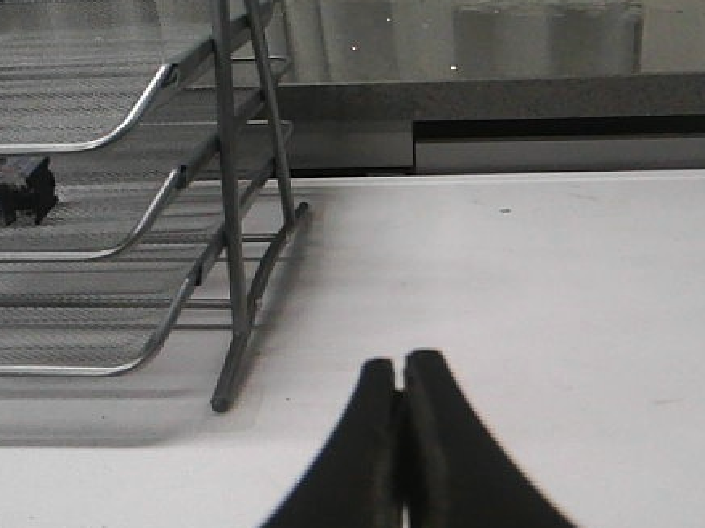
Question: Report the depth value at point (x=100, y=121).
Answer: Its depth is about 42.5 centimeters.

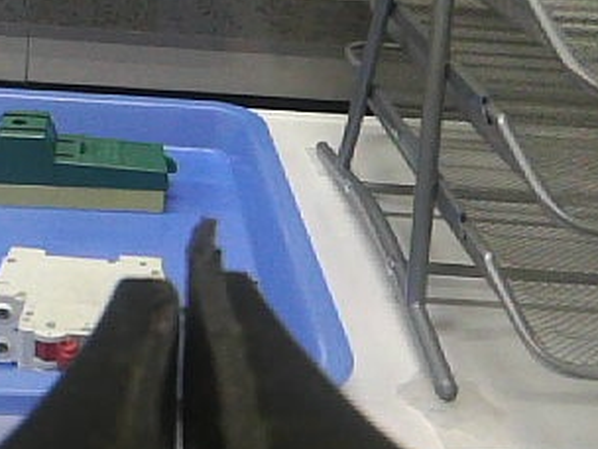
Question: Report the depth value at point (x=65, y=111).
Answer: Its depth is about 64.3 centimeters.

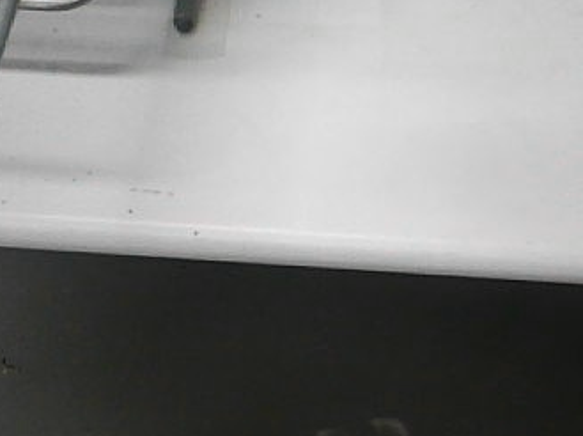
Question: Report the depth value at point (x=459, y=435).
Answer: Its depth is about 111.0 centimeters.

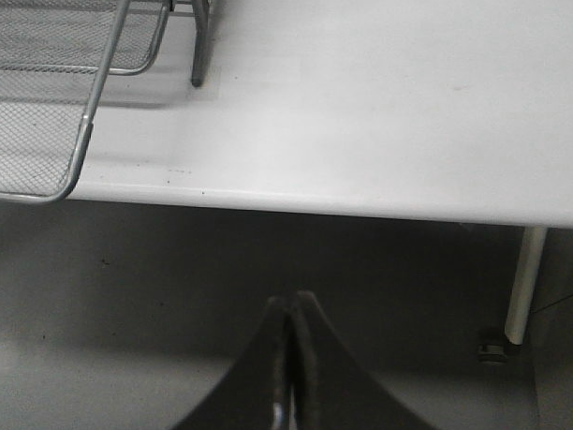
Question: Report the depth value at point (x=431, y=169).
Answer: Its depth is about 39.6 centimeters.

